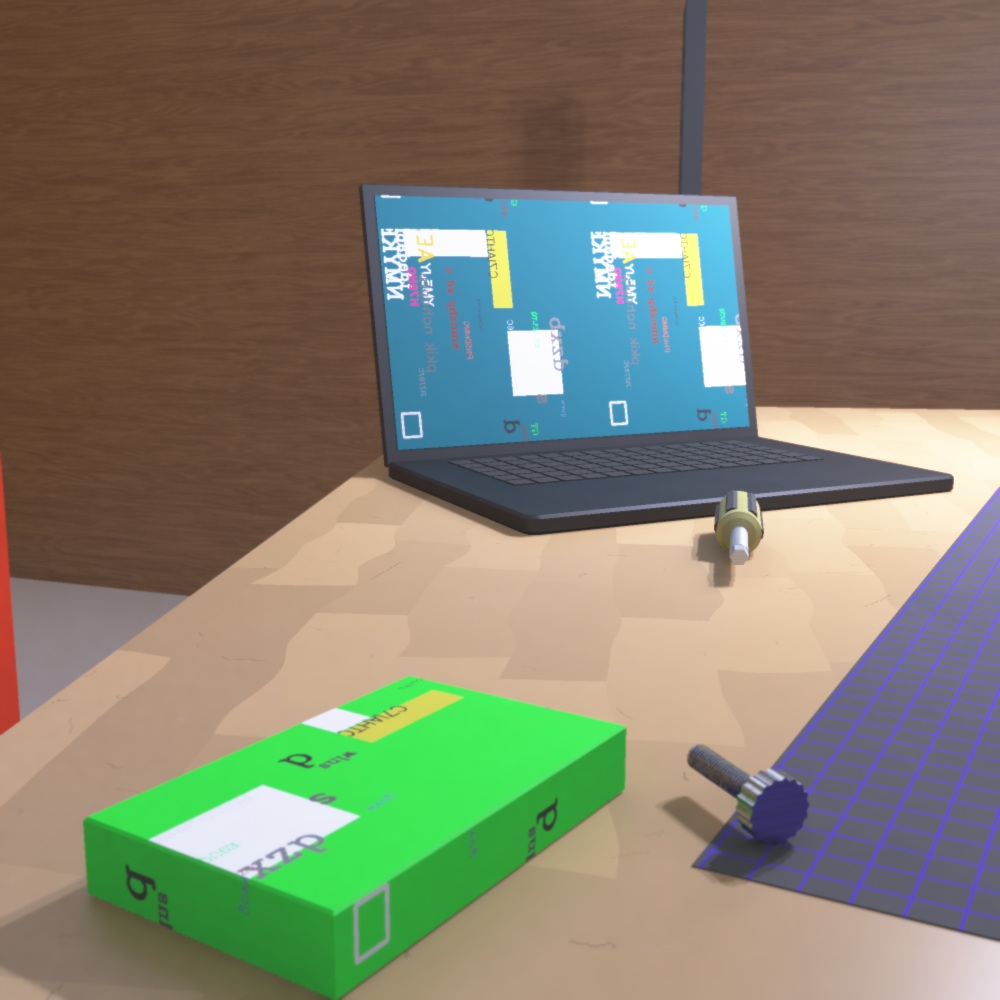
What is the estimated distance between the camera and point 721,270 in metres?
1.053

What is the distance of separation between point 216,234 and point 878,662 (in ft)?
10.307

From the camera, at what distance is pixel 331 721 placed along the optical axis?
365 millimetres

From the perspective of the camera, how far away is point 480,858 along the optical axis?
30.3 centimetres

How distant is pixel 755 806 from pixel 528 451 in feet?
2.136

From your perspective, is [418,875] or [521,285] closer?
[418,875]

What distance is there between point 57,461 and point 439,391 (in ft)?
10.004

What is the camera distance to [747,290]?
2.921m

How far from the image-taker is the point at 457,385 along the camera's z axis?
3.085ft

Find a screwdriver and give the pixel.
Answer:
(738, 525)

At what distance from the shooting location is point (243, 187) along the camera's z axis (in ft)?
10.908

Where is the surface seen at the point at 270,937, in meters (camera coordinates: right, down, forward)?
(-0.051, 0.096, 0.269)

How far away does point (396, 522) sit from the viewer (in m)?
0.756

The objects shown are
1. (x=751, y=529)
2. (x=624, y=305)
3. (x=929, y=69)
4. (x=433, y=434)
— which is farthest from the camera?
(x=929, y=69)

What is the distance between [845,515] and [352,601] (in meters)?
0.356

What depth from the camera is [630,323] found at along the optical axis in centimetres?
101.0

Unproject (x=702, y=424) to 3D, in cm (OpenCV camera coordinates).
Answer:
(17.2, -6.4, 103.7)

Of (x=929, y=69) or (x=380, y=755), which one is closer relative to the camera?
(x=380, y=755)

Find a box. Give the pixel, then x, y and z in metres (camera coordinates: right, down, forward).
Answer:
(354, 827), at (-0.035, 0.079, 0.296)
